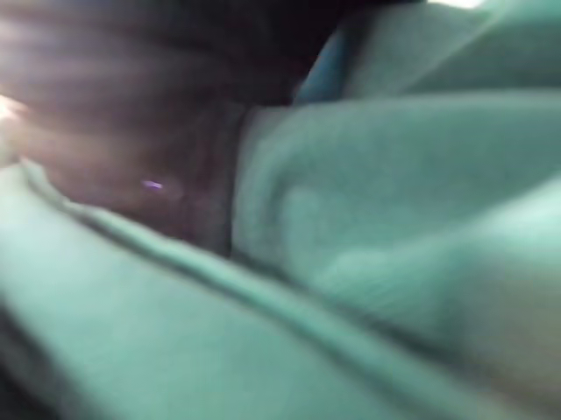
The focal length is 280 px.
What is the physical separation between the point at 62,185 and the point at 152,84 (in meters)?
0.036

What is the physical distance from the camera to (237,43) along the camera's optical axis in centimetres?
7.7

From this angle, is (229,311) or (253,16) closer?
(229,311)

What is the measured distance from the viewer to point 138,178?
3.08 inches

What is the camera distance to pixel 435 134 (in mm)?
37

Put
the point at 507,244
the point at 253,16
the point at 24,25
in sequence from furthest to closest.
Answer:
the point at 253,16, the point at 24,25, the point at 507,244

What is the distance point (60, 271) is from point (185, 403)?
1.30 inches

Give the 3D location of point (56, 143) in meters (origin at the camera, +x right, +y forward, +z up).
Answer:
(-0.054, 0.071, 0.020)

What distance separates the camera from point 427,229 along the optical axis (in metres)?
0.036

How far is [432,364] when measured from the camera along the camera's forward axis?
33mm

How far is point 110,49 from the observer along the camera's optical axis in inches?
2.51

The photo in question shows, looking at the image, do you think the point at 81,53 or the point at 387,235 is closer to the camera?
the point at 387,235

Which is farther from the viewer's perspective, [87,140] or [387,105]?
[87,140]

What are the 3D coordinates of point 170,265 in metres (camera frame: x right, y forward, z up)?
(-0.017, 0.049, -0.008)

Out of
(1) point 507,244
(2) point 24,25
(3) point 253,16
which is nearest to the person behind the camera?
(1) point 507,244

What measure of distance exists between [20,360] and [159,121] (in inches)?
2.46

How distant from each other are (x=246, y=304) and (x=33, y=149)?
0.072 m

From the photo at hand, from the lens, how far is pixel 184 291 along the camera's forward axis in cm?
4.4

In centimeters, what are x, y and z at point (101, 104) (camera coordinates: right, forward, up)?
(-4.1, 6.9, 2.9)

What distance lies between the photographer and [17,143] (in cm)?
7.1

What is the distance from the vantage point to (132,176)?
7.7cm

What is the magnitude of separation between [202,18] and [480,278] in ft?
0.262

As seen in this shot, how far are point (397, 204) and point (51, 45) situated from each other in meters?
0.078
